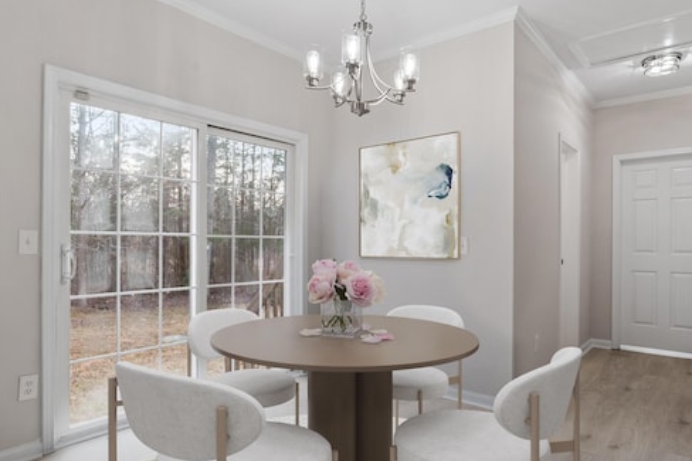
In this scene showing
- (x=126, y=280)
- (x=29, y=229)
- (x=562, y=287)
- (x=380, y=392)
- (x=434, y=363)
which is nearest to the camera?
(x=434, y=363)

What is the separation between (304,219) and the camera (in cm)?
389

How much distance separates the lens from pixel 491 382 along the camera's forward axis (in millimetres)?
3135

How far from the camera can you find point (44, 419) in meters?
2.43

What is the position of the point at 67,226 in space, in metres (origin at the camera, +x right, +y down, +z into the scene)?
(-1.48, -0.02, 2.57)

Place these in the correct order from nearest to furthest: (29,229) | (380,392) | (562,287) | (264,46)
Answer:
1. (380,392)
2. (29,229)
3. (264,46)
4. (562,287)

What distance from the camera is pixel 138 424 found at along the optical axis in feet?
4.14

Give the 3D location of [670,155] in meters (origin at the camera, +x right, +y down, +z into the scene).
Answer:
(3.21, -0.74, 4.55)

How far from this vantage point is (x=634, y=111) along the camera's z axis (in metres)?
4.75

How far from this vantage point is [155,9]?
2.92 m

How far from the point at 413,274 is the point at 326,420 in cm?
192

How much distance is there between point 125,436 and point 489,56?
10.8 ft

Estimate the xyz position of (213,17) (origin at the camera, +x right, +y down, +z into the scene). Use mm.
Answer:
(-879, -1418, 3219)

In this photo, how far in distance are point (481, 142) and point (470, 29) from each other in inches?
31.5

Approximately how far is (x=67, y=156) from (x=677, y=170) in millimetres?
5183

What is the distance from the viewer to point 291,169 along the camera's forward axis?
154 inches

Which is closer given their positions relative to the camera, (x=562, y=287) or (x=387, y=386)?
(x=387, y=386)

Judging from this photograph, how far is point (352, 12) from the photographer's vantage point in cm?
313

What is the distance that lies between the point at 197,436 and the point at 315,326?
1019 mm

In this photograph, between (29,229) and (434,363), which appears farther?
(29,229)

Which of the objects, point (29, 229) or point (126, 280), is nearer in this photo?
point (29, 229)

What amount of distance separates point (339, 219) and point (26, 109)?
7.47 ft

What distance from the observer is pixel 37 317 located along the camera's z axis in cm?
242
